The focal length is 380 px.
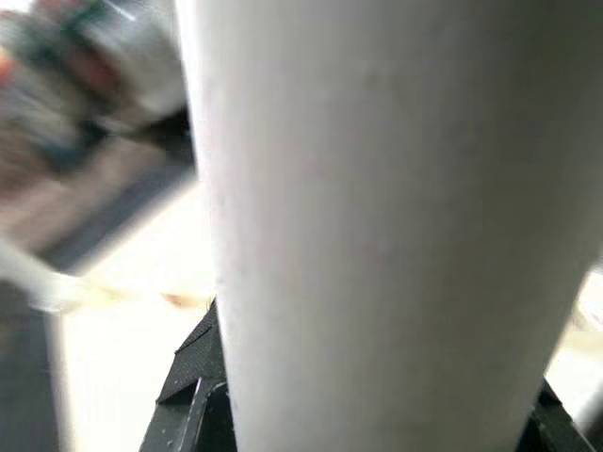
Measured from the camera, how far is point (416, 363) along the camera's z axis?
48 millimetres

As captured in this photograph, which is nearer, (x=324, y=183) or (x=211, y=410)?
(x=324, y=183)

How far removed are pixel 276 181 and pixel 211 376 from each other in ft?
0.136

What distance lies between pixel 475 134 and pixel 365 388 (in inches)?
1.34

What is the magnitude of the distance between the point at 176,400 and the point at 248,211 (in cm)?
4.1

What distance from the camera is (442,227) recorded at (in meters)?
0.040

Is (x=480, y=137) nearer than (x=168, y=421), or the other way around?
(x=480, y=137)

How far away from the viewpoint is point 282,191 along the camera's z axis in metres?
0.042

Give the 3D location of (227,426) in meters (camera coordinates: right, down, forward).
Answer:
(-0.013, 0.035, 0.065)

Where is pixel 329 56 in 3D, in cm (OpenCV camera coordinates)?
(0.2, -1.5, 3.5)

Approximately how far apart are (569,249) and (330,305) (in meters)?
0.028

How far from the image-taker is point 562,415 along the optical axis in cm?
6.4

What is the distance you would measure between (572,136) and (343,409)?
43 millimetres

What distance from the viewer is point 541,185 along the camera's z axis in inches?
1.54

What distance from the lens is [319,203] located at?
4.1cm

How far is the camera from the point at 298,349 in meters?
0.050

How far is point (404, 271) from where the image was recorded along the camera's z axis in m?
0.043

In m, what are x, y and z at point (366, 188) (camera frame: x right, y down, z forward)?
(0.007, -0.003, 0.039)

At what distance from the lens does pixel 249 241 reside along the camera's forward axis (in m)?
0.047

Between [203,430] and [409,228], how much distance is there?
0.047 meters

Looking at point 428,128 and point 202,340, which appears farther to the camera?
point 202,340
